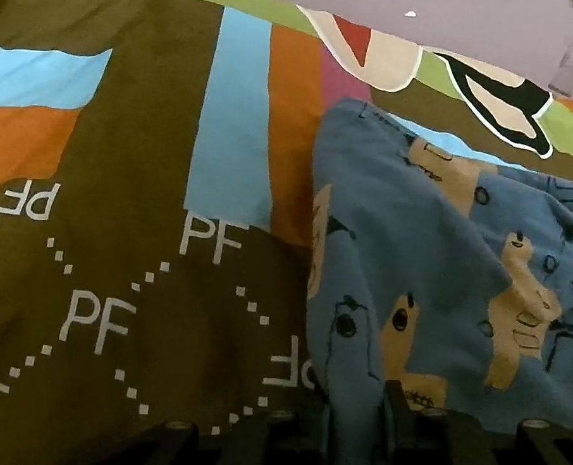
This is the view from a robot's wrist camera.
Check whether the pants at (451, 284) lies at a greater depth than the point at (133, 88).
no
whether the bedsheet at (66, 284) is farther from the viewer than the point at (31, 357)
yes
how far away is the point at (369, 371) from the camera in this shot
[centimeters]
13.9 centimeters
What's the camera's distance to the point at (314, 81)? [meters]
0.339 meters
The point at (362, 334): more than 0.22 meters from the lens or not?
no
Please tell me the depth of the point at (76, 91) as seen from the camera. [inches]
10.9 inches
